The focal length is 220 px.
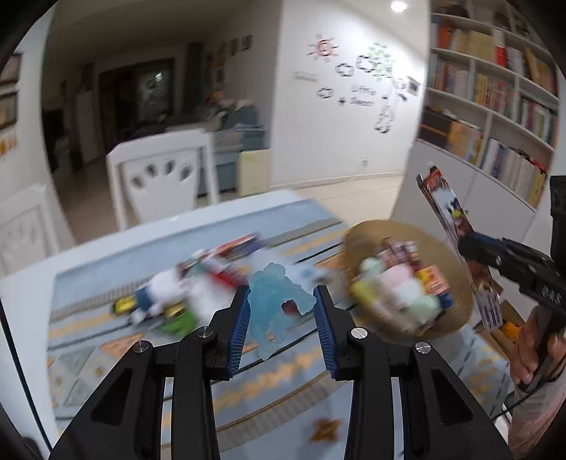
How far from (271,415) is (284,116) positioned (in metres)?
2.196

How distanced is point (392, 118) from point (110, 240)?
3518 millimetres

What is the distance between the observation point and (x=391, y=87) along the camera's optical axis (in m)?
2.246

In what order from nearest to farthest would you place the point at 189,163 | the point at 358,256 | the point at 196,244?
1. the point at 358,256
2. the point at 196,244
3. the point at 189,163

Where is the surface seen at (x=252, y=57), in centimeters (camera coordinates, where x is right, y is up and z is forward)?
(-31.0, 201.2, 181.9)

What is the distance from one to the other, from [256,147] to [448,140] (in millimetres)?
1708

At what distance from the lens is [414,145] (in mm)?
1234

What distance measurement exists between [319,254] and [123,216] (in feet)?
2.098

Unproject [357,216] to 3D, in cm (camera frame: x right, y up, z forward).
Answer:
(78.8, 20.0, 211.8)

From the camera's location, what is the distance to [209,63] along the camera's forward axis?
3105mm

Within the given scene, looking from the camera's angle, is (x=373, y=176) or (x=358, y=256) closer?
(x=358, y=256)

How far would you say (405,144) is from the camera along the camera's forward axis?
308.8 centimetres

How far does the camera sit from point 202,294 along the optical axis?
0.295 metres

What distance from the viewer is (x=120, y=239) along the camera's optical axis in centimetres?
40.4

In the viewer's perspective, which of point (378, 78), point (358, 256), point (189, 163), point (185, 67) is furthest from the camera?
point (185, 67)

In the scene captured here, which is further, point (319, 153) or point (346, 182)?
point (346, 182)

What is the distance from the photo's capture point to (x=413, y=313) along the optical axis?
246 millimetres

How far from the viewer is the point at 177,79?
11.954ft

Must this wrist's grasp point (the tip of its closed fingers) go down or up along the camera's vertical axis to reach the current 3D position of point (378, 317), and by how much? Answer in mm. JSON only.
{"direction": "down", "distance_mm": 77}

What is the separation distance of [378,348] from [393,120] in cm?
357.4

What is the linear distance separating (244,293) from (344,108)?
265.6 cm

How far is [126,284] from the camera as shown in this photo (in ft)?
1.034

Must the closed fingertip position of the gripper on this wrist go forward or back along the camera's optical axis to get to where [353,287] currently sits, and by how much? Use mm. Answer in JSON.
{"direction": "forward", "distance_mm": 163}

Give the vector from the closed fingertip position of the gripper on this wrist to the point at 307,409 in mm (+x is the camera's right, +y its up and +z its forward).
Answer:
(33, -172, 68)

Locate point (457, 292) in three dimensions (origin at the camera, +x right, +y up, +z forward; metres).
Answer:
(0.323, -0.102, 0.289)

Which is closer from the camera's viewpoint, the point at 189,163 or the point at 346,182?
the point at 189,163

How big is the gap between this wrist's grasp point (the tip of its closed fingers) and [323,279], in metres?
0.260
